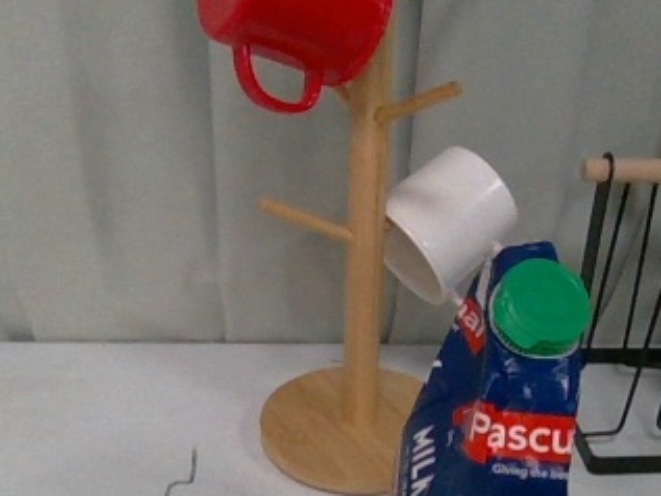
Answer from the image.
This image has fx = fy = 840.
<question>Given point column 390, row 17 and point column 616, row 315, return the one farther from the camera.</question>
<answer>Point column 616, row 315</answer>
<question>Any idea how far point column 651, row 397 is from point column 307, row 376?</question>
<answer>24.0cm</answer>
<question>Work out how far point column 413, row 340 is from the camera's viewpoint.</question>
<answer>63.0cm</answer>
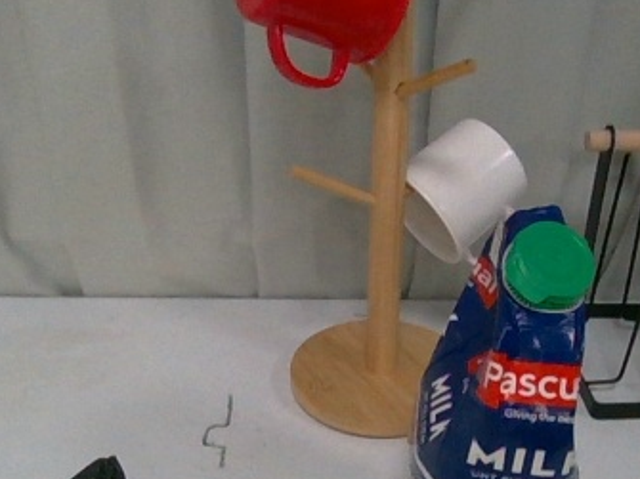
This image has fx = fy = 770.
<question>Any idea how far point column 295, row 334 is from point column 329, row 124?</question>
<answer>16.4cm</answer>
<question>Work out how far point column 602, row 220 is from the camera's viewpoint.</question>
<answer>55.8cm</answer>
